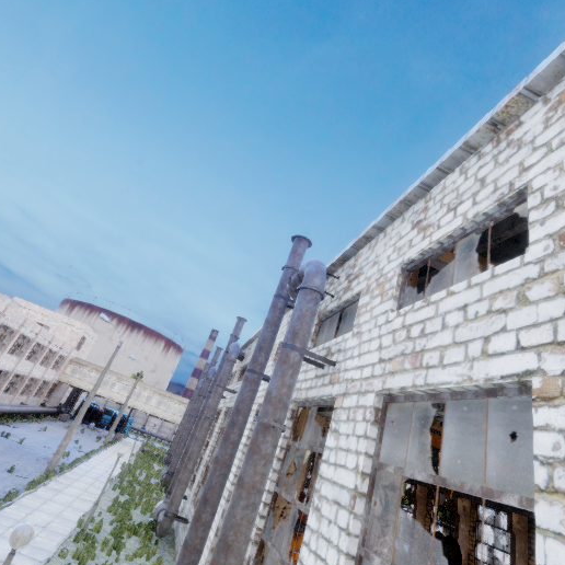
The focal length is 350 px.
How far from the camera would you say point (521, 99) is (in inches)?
194

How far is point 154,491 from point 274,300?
25.2m

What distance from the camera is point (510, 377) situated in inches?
143

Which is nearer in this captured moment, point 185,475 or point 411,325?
point 411,325

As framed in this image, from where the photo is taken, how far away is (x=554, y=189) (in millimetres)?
3952

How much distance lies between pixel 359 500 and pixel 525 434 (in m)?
21.7

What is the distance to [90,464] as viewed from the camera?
99.7 feet

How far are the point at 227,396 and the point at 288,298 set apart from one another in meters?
13.6

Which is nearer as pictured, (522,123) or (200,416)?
(522,123)

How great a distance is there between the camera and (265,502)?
29.9 ft

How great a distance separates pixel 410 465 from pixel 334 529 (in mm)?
1726

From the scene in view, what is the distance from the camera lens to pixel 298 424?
10.6 meters

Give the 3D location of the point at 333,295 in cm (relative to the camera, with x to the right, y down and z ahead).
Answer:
(153, 35, 1051)

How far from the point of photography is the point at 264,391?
14.1m

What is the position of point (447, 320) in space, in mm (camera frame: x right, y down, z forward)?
(2316, 517, 4938)

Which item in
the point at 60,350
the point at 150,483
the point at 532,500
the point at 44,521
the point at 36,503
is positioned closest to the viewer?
the point at 532,500

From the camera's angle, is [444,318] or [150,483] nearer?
[444,318]

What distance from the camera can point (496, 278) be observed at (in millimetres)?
4321

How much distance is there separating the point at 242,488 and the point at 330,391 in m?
2.53

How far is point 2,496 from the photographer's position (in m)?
17.2

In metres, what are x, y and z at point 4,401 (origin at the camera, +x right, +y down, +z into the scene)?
(-29.11, 12.33, 38.28)

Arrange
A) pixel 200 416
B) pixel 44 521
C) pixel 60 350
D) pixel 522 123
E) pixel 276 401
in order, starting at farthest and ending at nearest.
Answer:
pixel 60 350
pixel 200 416
pixel 44 521
pixel 276 401
pixel 522 123

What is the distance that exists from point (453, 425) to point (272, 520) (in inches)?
796
